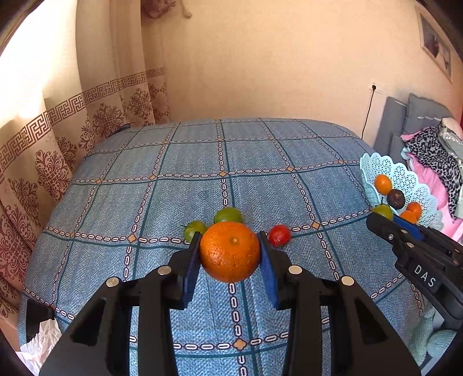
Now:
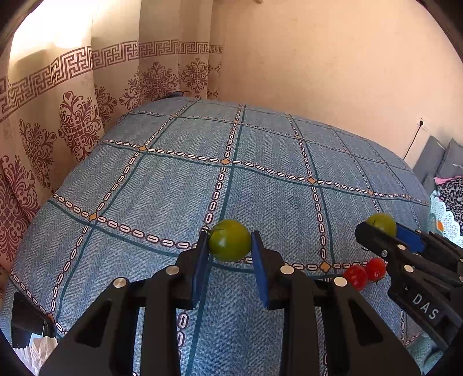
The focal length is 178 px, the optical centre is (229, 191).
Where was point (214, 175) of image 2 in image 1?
[144, 189]
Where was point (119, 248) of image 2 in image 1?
[88, 248]
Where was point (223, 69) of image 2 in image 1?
[168, 89]
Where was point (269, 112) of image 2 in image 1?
[199, 123]
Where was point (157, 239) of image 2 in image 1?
[109, 238]
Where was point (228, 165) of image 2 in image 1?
[154, 180]
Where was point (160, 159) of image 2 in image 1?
[110, 186]
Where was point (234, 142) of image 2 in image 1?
[160, 160]
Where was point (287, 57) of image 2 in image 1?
[224, 62]
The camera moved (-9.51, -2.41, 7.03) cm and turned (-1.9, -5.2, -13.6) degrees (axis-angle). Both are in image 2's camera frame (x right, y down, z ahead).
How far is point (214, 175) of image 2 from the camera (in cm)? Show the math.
Same point in image 1: (144, 189)
Lens distortion: too large to triangulate
Depth ≈ 21.9 cm
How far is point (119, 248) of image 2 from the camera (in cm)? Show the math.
Same point in image 1: (88, 248)
Lens distortion: too large to triangulate
Depth ≈ 13.6 cm
